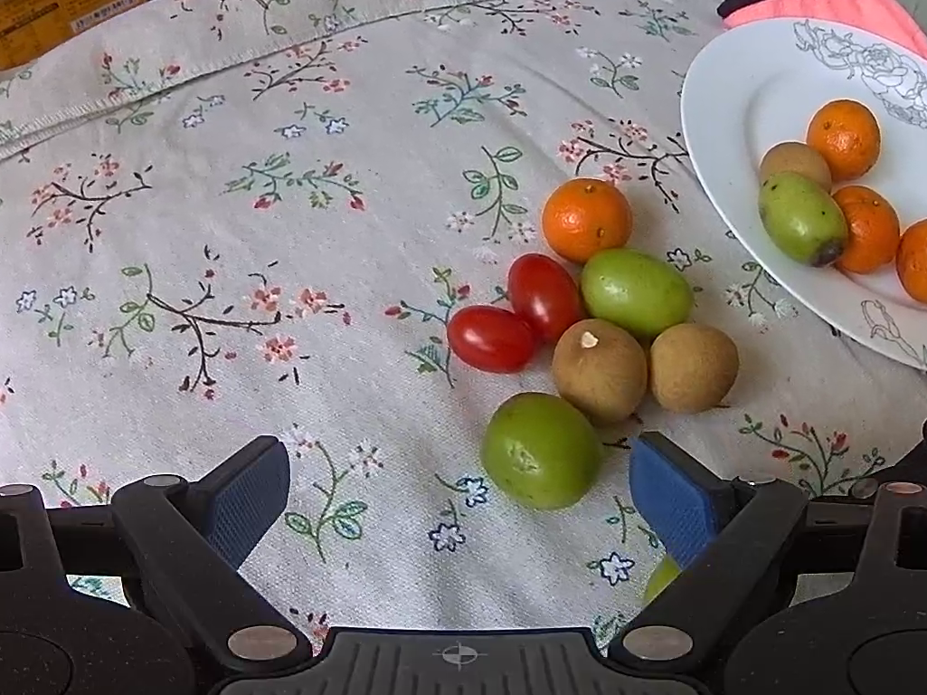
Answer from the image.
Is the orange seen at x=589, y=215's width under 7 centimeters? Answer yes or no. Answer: yes
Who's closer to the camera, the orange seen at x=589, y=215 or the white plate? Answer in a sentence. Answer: Looking at the orange seen at x=589, y=215 and the white plate, the camera sits closer to the orange.
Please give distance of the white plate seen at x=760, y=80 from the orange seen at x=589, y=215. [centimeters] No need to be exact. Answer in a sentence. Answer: The distance from the white plate seen at x=760, y=80 to the orange seen at x=589, y=215 is 14 centimeters.
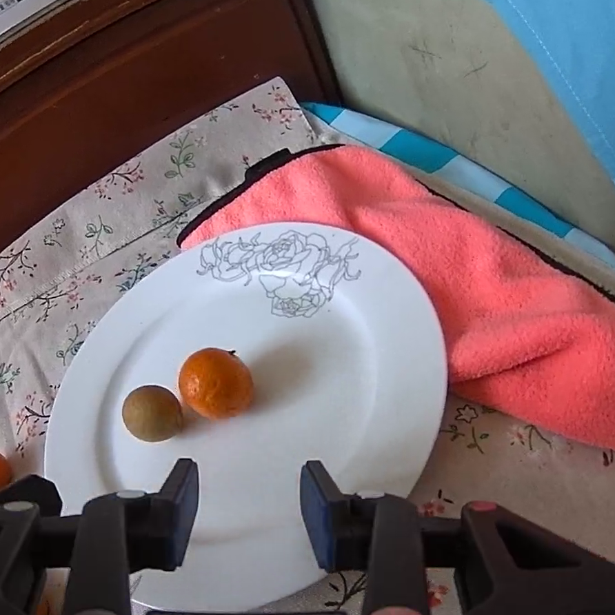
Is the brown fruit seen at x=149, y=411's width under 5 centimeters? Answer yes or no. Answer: yes
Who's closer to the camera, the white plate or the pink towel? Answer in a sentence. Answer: Looking at the white plate and the pink towel, the camera sits closer to the pink towel.
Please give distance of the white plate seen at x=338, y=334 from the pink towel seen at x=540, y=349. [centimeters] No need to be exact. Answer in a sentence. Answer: The distance from the white plate seen at x=338, y=334 to the pink towel seen at x=540, y=349 is 9 centimeters.
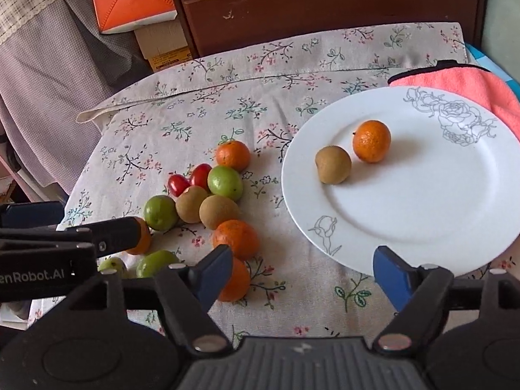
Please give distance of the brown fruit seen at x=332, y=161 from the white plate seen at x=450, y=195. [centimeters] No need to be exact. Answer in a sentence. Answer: The distance from the brown fruit seen at x=332, y=161 to the white plate seen at x=450, y=195 is 9 centimeters.
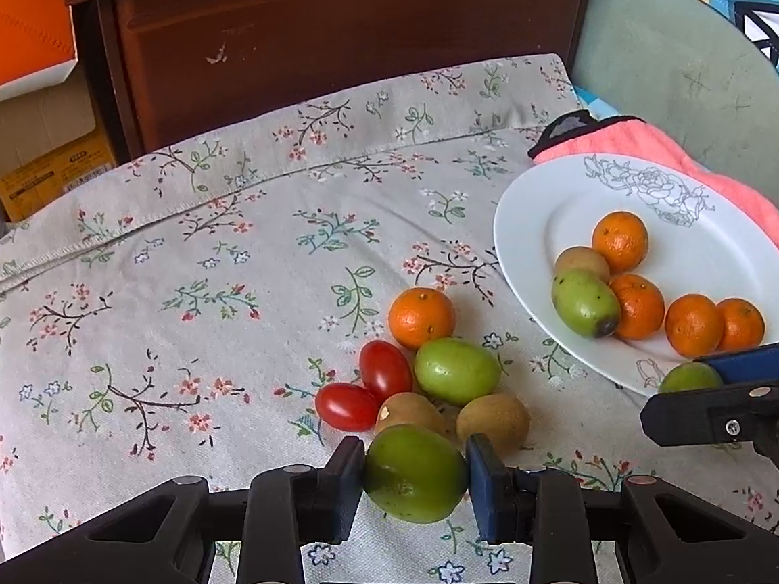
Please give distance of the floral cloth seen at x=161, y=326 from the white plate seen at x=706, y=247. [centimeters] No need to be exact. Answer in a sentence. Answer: The distance from the floral cloth seen at x=161, y=326 to the white plate seen at x=706, y=247 is 33 centimeters.
